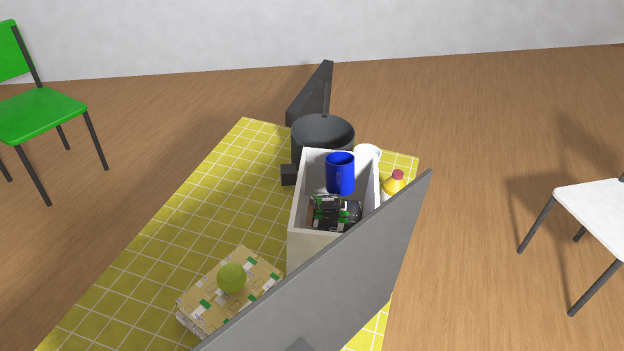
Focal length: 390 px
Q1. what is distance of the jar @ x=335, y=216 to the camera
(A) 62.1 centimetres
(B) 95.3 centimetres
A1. B

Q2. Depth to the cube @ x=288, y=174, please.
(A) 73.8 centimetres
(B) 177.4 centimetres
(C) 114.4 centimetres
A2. C

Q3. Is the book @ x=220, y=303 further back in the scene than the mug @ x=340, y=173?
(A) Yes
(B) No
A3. B

